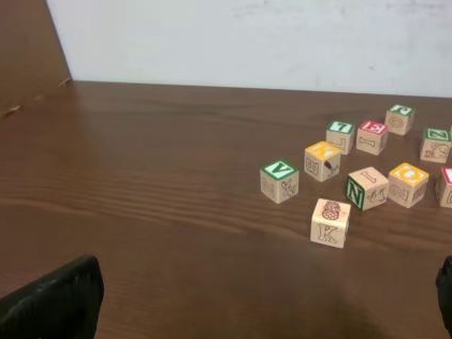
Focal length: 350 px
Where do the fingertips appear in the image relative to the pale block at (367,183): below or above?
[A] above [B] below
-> B
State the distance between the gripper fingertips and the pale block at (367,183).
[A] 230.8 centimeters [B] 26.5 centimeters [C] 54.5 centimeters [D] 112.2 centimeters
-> B
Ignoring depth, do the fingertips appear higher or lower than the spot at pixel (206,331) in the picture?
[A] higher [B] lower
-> A
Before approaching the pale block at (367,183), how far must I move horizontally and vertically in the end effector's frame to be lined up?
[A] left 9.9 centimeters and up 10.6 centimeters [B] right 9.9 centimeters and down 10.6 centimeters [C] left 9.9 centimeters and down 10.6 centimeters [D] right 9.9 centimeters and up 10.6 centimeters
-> B
